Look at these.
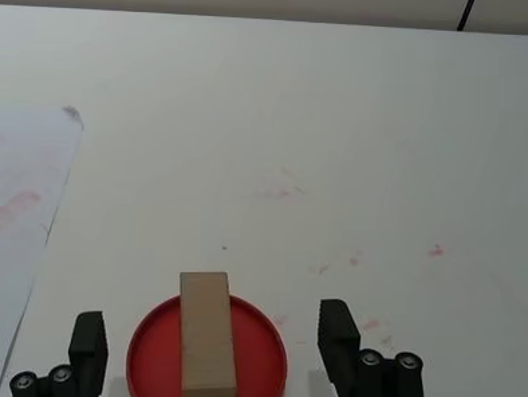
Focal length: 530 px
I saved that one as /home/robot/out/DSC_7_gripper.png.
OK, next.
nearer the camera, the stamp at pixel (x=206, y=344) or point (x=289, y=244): The stamp at pixel (x=206, y=344)
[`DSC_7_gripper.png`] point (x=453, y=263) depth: 27.6 cm
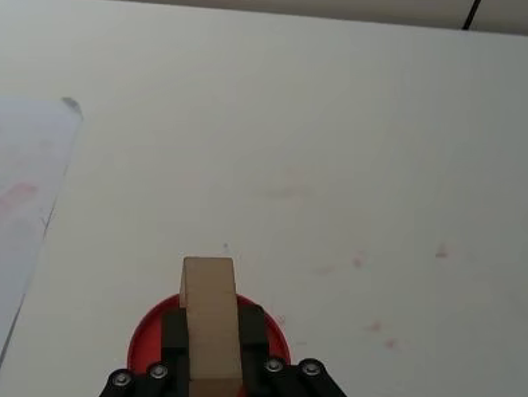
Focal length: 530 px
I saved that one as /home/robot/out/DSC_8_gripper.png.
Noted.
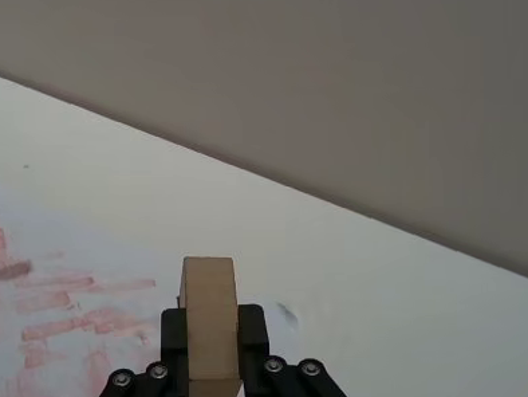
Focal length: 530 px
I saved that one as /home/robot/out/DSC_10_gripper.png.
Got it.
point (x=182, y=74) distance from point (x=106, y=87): 8.2 cm
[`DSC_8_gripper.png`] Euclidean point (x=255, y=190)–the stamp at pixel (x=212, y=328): 13.4 cm
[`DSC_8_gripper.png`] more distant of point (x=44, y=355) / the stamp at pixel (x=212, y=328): Point (x=44, y=355)
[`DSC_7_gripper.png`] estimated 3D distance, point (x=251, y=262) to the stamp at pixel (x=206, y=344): 7.3 cm
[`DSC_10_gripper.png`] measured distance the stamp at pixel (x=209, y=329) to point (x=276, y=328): 17.6 cm
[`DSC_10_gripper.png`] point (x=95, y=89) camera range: 47.1 cm
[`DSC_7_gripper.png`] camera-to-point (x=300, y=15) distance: 41.7 cm
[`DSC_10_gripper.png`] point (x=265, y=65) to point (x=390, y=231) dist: 15.7 cm
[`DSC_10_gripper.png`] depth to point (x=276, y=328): 33.2 cm
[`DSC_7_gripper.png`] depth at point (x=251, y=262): 26.2 cm
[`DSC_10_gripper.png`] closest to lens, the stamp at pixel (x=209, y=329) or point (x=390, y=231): The stamp at pixel (x=209, y=329)
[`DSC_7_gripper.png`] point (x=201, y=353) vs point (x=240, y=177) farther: Point (x=240, y=177)
